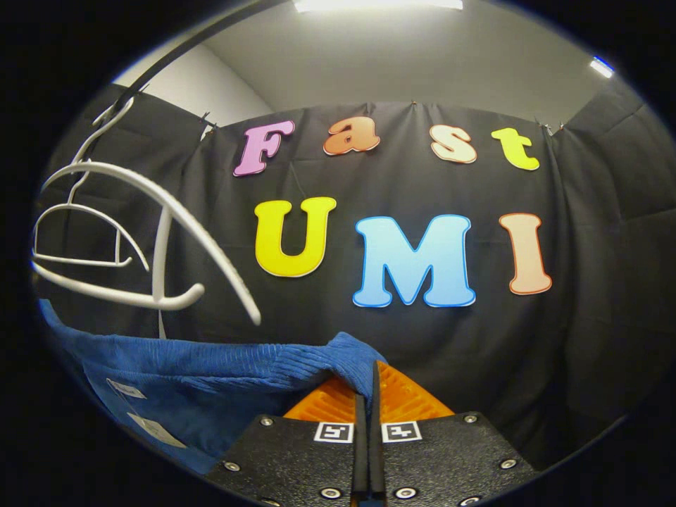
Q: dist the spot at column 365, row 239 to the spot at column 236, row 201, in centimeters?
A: About 55.8 centimeters, straight-line.
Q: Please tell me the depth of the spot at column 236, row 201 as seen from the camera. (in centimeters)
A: It's about 83.1 centimeters away.
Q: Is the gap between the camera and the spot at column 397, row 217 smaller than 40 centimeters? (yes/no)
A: No.
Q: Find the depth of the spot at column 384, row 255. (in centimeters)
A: I'd say 63.4 centimeters.
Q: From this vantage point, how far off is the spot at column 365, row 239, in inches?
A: About 26.2 inches from the camera.
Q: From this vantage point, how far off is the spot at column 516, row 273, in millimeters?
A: The spot at column 516, row 273 sits about 500 millimeters away.
